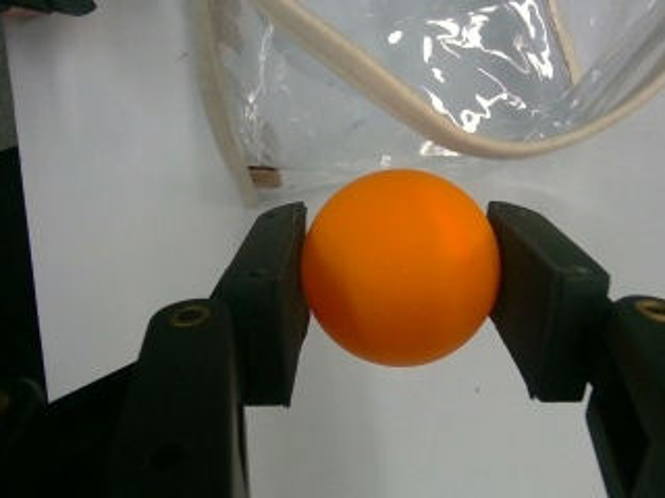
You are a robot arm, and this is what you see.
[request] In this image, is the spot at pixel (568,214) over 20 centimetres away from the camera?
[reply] yes
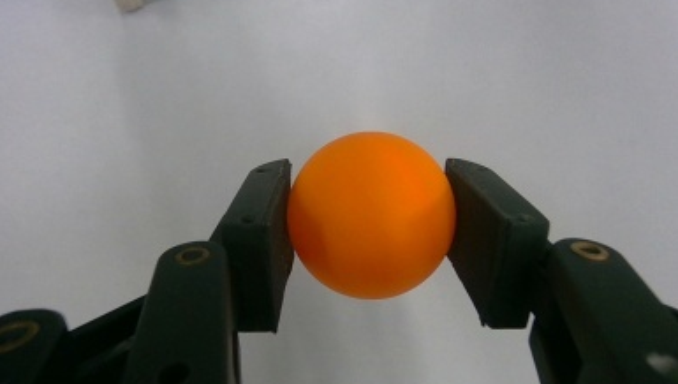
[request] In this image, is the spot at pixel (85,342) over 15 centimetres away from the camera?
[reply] no
